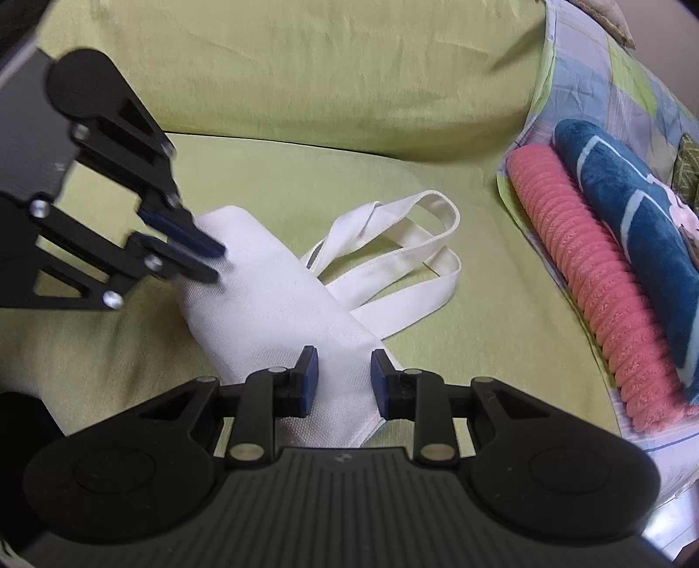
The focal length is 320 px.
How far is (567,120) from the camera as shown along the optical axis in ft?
1.362

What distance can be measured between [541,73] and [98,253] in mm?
642

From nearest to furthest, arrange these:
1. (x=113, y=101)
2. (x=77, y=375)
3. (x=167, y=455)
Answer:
1. (x=167, y=455)
2. (x=113, y=101)
3. (x=77, y=375)

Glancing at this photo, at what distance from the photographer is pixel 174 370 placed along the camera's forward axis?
0.182 metres

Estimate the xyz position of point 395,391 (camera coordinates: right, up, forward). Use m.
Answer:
(0.017, -0.036, 0.101)

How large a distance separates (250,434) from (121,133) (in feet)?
0.483

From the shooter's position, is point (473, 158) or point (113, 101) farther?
point (473, 158)

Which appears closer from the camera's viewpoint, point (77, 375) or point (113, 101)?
point (113, 101)

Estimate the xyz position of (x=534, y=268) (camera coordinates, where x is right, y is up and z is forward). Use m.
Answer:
(0.254, 0.016, 0.380)

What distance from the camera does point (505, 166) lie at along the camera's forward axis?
52.9cm

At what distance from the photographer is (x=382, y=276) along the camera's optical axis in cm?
25.9

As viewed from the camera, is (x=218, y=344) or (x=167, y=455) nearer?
(x=167, y=455)

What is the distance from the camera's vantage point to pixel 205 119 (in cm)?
54.6

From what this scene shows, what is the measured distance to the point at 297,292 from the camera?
17.8 cm

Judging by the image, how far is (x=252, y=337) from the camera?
15.6 cm

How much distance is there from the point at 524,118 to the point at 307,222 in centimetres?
45.6

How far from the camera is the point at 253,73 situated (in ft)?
1.596

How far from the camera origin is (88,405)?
0.151 meters

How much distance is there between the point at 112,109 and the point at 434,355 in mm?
256

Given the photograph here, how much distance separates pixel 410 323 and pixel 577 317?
23.1 centimetres

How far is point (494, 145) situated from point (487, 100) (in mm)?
93

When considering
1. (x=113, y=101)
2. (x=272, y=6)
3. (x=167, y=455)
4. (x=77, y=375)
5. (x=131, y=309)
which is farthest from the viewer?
(x=272, y=6)

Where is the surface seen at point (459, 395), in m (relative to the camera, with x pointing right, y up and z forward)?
(0.034, -0.033, 0.087)
